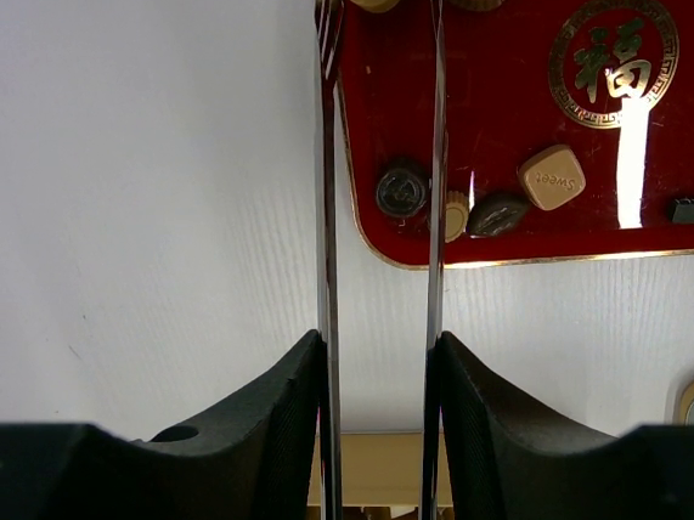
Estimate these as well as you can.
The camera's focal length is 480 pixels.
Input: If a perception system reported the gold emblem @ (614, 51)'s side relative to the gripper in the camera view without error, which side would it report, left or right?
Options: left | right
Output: right
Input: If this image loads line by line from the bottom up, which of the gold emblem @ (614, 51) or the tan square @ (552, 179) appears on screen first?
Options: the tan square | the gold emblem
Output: the tan square
